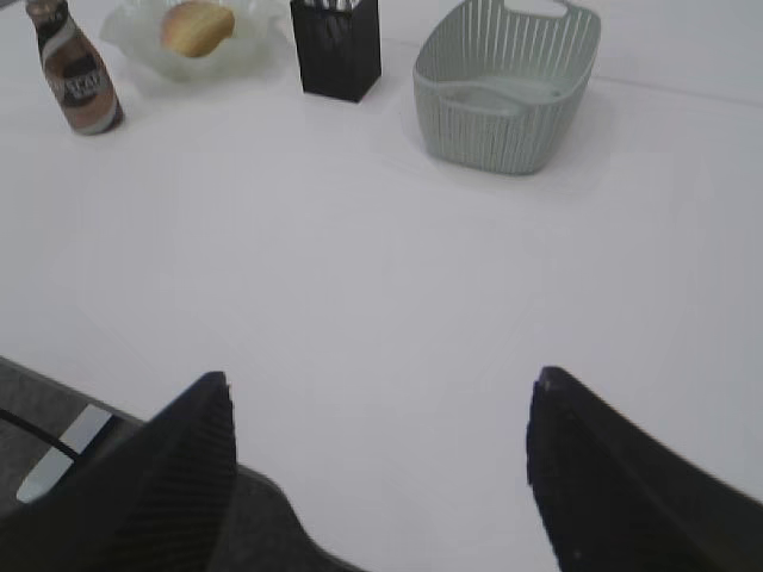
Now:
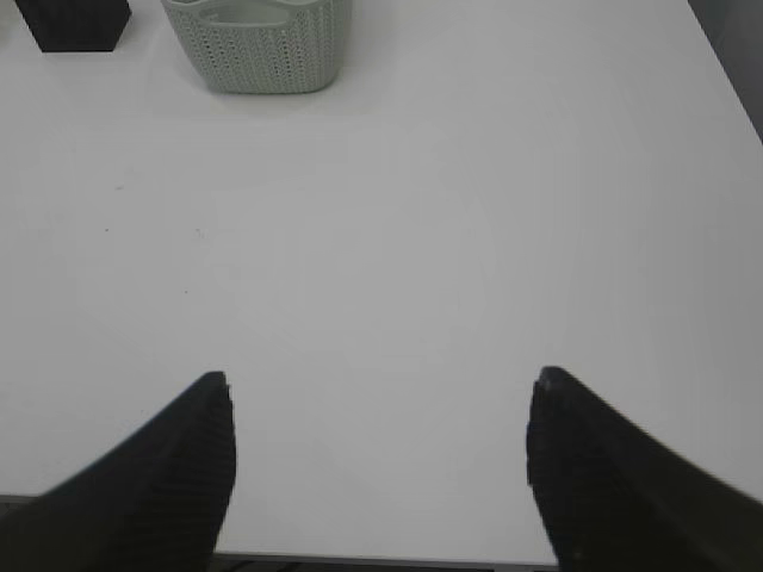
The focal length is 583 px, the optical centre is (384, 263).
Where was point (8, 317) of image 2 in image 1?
[224, 302]
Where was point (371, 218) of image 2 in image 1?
[543, 307]
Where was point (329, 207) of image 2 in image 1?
[506, 286]
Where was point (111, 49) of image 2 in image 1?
[357, 101]
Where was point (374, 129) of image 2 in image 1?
[568, 224]
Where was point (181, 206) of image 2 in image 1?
[378, 249]
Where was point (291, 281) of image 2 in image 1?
[454, 343]
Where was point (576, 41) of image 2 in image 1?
out of view
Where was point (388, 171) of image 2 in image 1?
[571, 266]
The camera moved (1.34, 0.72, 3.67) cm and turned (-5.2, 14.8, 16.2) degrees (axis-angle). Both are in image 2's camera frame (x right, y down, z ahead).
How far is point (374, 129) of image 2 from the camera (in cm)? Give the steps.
In image 1: (568, 224)
Lens distortion: small
With the camera's turn undone = (568, 224) rotated by (5.2, -14.8, -16.2) degrees = (390, 146)
Parallax in y = 146 - 129 = 17 px
Pixels from centre = 146 - 263 = -117 px
Depth = (focal length * move down - pixels from centre * move ahead) / parallax = (583 * 0.72 - (-117) * 3.67) / 17 = (419.76 - (-429.39)) / 17 = 849.15 / 17 = 49.9 cm
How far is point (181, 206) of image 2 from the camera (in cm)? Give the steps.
In image 1: (378, 249)
Lens distortion: small
With the camera's turn undone = (378, 249) rotated by (5.2, -14.8, -16.2) degrees = (213, 219)
Parallax in x = 213 - 181 = 32 px
Pixels from centre = 213 - 384 = -171 px
Depth = (focal length * move right - pixels from centre * move ahead) / parallax = (583 * 1.34 - (-171) * 3.67) / 32 = (781.22 - (-627.57)) / 32 = 1408.79 / 32 = 44.0 cm
